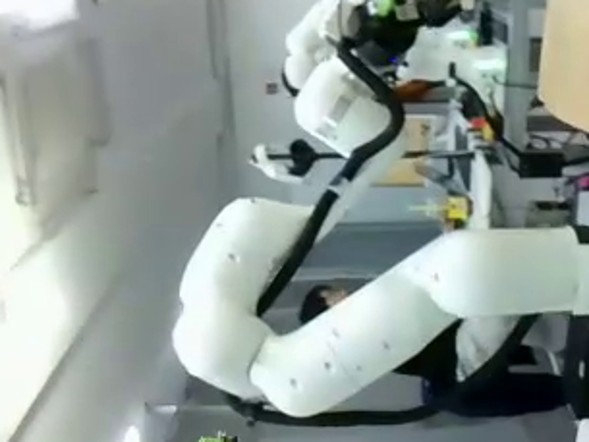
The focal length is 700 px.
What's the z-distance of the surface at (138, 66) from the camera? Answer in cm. Its depth is about 397 cm.
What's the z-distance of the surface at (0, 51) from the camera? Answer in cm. Its depth is about 260 cm.
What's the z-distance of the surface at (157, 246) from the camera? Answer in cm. Its depth is about 413 cm.
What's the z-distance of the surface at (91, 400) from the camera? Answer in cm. Its depth is about 315 cm.
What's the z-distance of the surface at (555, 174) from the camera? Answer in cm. Its depth is about 233 cm.
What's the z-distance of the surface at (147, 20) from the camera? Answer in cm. Its depth is about 410 cm.
